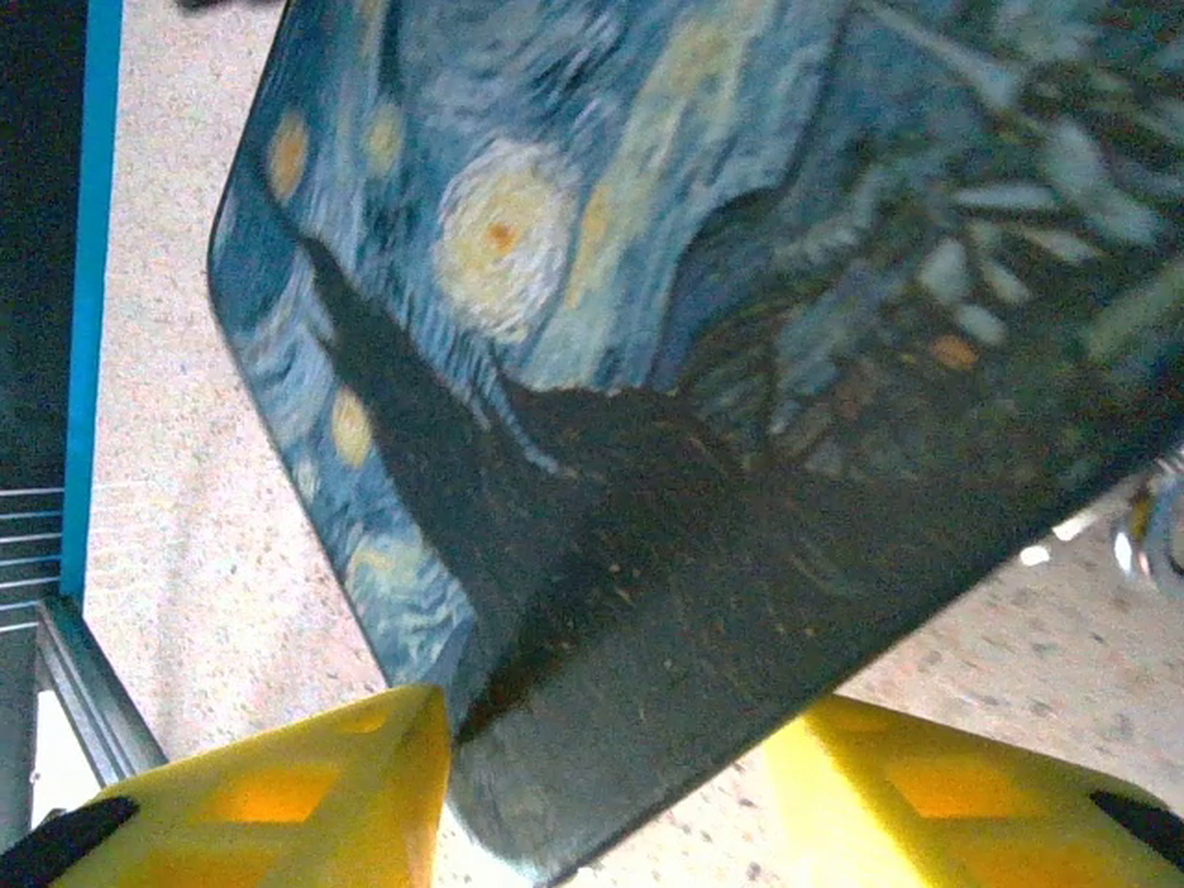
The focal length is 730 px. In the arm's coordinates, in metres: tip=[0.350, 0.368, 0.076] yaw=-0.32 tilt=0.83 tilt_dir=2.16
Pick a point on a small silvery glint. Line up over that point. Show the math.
Small silvery glint: at (1147, 528)
Where the gripper would land: (605, 720)
Gap right in the picture ≈ 0.052 m
Gap up in the picture ≈ 0.024 m
Picture right, in the arm's axes = (cos(yaw), sin(yaw)) = (cos(-0.32), sin(-0.32)) = (0.949, -0.315)
Picture up, in the arm's axes = (-sin(yaw), cos(yaw)) = (0.315, 0.949)
Move = gap right × picture right + gap up × picture up = 0.052 × (0.949, -0.315) + 0.024 × (0.315, 0.949) = (0.057, 0.006) m
New position = tip + move = (0.350, 0.368) + (0.057, 0.006) = (0.407, 0.374) m
Distance to move = √(0.057² + 0.006²) = 0.057 m
Lined up already (within 0.02 m)? 0.057 ≥ 0.02, so no
